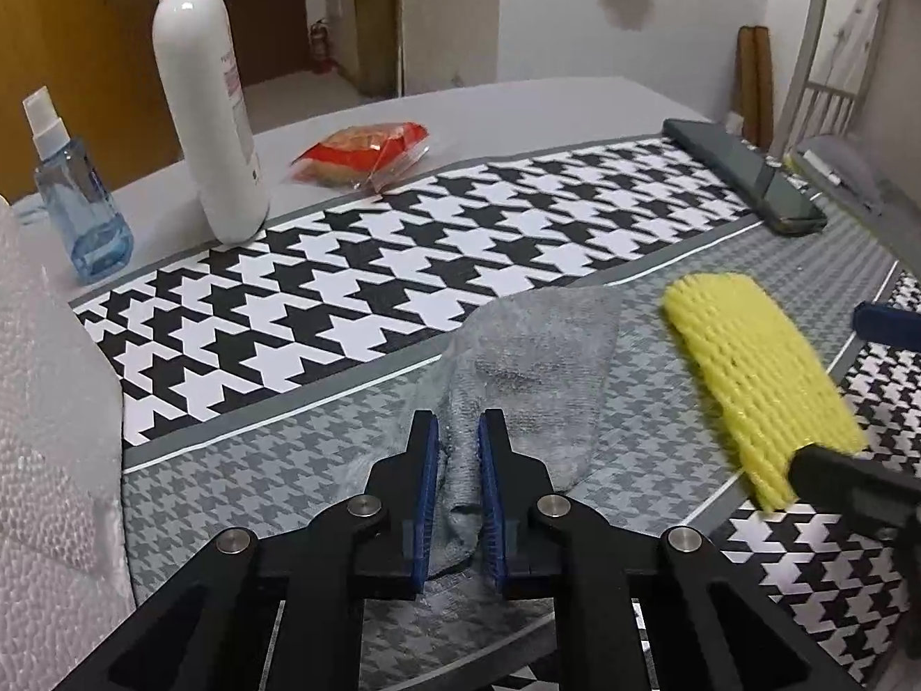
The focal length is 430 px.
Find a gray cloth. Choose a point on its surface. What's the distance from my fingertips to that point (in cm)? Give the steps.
Where the fingertips would meet: at (455, 423), depth ~ 13.1 cm
Gray cloth: at (532, 356), depth ~ 13.6 cm
Forward = object depth - fingertip depth = 13.6 - 13.1 = 0.5 cm
Right of the fingertips ~ 2.5 cm
Down from the fingertips ~ -2.0 cm
Straight-line distance = sqrt(forward**2 + right**2 + down**2) = sqrt(0.5**2 + 2.5**2 + (-2.0)**2) = 3.2 cm
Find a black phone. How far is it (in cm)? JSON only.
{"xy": [741, 165], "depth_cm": 27.9}
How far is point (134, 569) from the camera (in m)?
0.100
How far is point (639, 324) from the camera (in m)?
0.180
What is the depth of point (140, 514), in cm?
11.5
